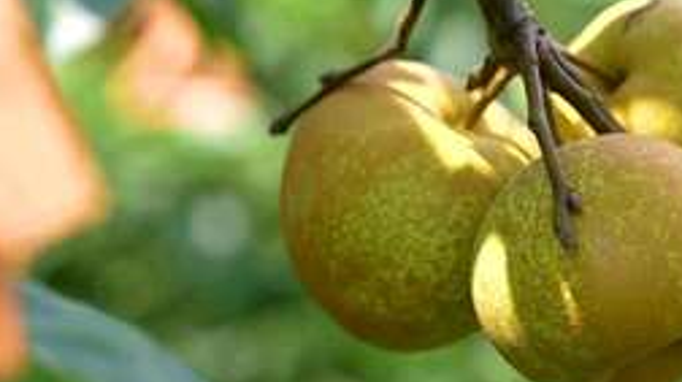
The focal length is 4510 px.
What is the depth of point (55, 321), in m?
1.01
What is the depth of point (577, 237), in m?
1.03
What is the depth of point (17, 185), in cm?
75.6
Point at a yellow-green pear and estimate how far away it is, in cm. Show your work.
Position in the image: (396, 201)
Opposite edges: (372, 342), (420, 66)
Span in pixels = sqrt((420 - 372)^2 + (342 - 66)^2) = 280 px
Real span ≈ 7.1 cm
Depth = focal length * real span / span in pixels = 4510 * 7.1 / 280 = 114.4 cm
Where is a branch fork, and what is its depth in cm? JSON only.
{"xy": [569, 85], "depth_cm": 110.7}
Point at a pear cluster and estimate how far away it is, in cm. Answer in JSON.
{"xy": [483, 207], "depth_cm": 112.6}
